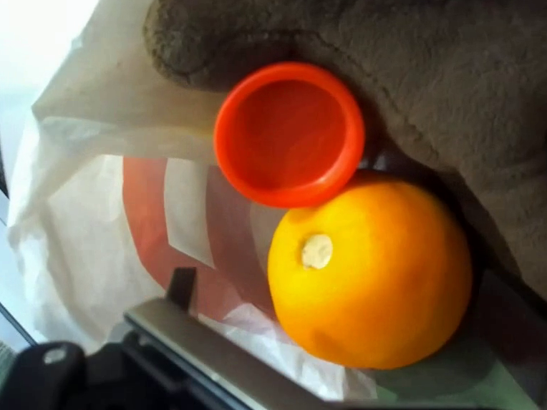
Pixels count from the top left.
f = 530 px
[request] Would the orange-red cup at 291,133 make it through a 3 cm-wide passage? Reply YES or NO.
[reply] NO
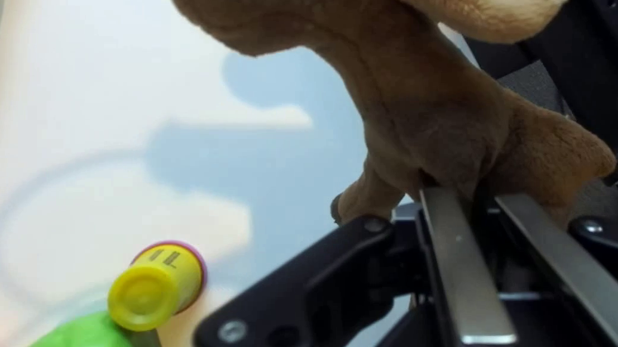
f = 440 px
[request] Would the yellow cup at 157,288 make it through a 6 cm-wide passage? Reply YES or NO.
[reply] YES
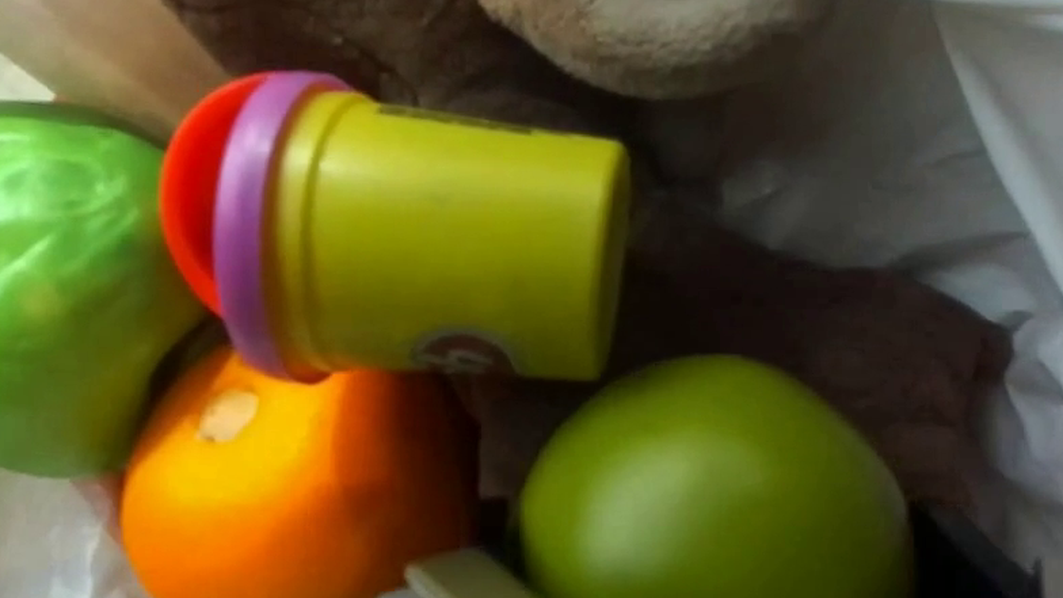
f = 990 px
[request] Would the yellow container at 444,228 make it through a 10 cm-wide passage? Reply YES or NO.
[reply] YES
